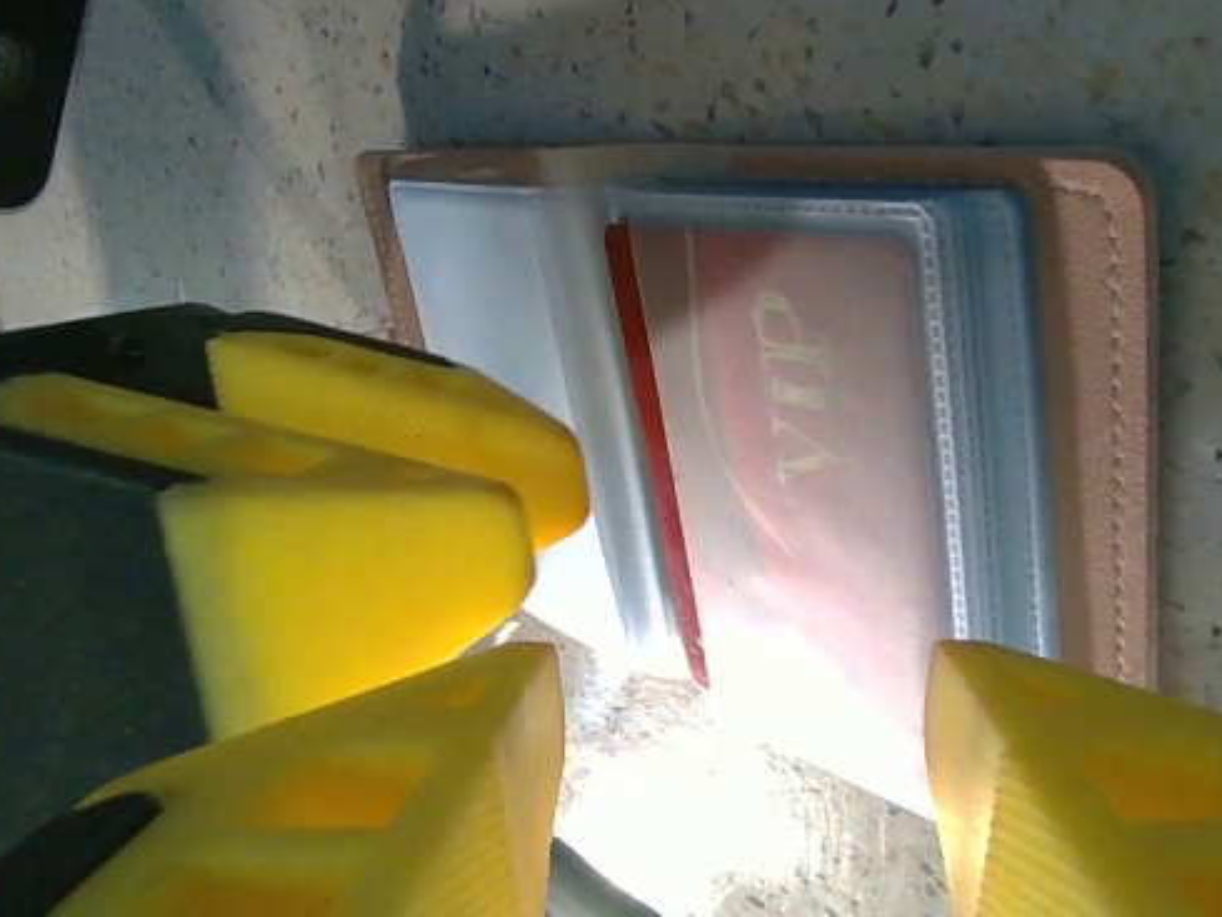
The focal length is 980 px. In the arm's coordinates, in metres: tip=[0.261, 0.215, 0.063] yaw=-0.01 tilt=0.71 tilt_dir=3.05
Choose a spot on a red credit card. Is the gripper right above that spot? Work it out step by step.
Red credit card: at (800, 443)
Spot straight below the gripper: (967, 494)
Offset right in the picture ~ -0.024 m
Offset up in the picture ~ 0.001 m
Picture right, in the arm's axes = (cos(yaw), sin(yaw)) = (cos(-0.01), sin(-0.01)) = (1.000, -0.010)
Picture up, in the arm's axes = (-sin(yaw), cos(yaw)) = (0.010, 1.000)
Move = offset right * picture right + offset up * picture up = -0.024 * (1.000, -0.010) + 0.001 * (0.010, 1.000) = (-0.024, 0.001) m
Goal = tip + move = (0.261, 0.215) + (-0.024, 0.001) = (0.237, 0.216) m
Length of the move = sqrt((-0.024)**2 + 0.001**2) = 0.024 m
Lined up (within 0.02 m)? 0.024 >= 0.02, so no
